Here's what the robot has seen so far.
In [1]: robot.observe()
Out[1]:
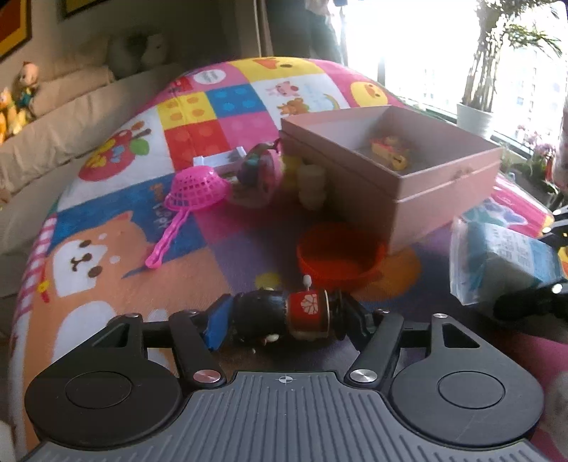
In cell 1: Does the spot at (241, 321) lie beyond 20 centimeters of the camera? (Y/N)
N
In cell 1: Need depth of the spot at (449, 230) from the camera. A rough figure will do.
22 centimeters
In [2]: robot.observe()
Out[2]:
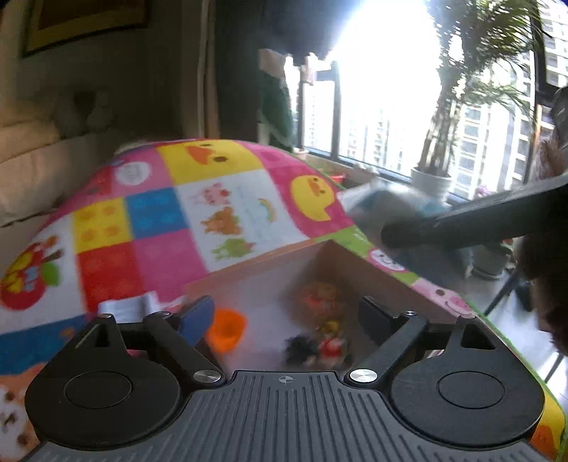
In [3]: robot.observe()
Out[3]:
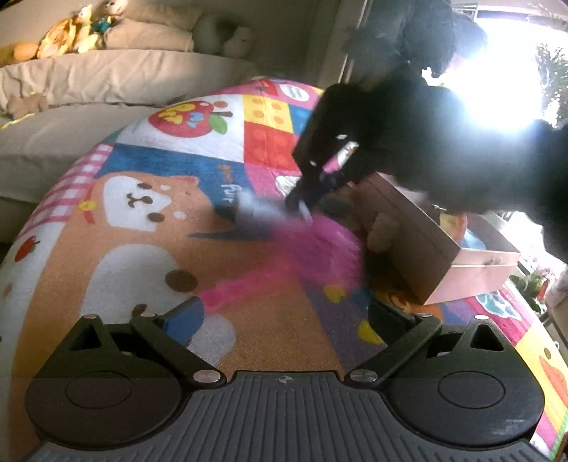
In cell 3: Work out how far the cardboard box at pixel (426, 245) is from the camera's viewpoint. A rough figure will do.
23 centimeters
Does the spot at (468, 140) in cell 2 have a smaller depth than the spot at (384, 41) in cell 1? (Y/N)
Y
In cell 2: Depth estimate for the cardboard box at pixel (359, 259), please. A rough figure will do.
31 centimeters
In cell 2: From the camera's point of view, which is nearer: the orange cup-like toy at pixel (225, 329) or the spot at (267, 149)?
The orange cup-like toy at pixel (225, 329)
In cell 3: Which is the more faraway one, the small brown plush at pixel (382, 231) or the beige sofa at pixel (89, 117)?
The beige sofa
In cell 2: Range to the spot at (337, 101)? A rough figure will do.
252 centimeters
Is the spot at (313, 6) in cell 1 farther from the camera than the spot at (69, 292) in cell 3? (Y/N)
Y
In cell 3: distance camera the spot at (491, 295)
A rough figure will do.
28 centimeters
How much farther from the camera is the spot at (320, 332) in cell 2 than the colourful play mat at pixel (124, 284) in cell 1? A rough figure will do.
8 centimeters
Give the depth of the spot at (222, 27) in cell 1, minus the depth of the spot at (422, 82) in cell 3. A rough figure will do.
70 centimeters
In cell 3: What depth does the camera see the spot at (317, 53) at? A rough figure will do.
88 centimeters
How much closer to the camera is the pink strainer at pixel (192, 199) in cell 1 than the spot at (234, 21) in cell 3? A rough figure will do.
71 centimeters
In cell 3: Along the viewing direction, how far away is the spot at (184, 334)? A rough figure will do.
11 centimeters
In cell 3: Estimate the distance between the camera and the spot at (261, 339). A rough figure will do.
15 centimeters
